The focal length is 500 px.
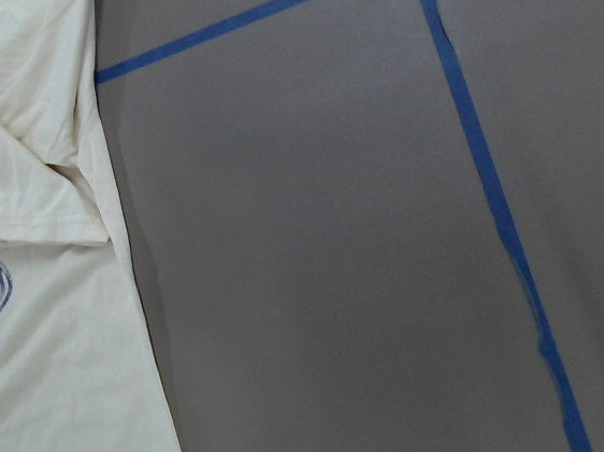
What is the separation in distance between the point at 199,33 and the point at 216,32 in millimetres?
13

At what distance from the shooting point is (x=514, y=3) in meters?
0.300

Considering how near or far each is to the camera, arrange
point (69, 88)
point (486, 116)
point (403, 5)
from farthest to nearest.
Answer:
point (69, 88), point (403, 5), point (486, 116)

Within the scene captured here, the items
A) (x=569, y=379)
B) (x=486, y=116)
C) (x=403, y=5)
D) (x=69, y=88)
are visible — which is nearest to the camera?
(x=569, y=379)

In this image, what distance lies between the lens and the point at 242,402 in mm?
305

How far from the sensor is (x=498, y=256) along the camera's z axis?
0.282 meters

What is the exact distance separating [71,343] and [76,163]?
0.126 m

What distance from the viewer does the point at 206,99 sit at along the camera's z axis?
0.340m

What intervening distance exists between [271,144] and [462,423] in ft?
0.663

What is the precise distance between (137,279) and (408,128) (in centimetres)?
20.4

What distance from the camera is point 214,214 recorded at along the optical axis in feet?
1.074

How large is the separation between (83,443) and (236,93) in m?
0.255

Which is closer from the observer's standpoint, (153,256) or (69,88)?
(153,256)

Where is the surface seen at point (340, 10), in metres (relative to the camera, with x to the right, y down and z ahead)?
(0.025, -0.140, 0.326)

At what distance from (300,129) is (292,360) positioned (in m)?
0.146

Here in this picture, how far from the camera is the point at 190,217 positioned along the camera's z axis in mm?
331

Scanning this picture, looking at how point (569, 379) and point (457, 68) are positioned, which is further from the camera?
point (457, 68)

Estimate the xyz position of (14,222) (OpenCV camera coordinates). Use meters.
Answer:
(-0.203, -0.002, 0.348)

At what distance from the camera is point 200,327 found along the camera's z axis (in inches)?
12.54

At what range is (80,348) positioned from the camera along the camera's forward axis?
33.4 centimetres

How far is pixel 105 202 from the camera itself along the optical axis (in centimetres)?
34.0

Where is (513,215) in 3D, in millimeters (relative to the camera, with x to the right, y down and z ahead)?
(120, -6, 284)
